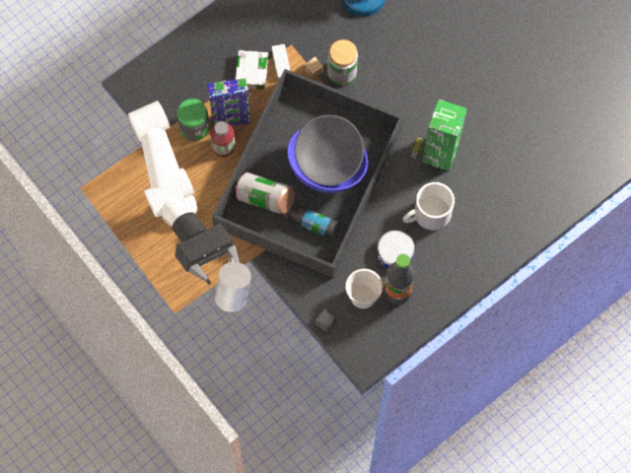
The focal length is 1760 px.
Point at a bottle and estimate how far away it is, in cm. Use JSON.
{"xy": [312, 221], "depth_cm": 399.5}
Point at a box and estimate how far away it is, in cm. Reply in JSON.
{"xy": [230, 101], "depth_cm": 398.1}
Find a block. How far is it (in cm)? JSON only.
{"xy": [325, 320], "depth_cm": 393.1}
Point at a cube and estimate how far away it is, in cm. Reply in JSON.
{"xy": [314, 68], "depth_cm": 413.3}
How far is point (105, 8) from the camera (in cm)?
525.4
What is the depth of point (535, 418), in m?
4.856
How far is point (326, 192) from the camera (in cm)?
406.2
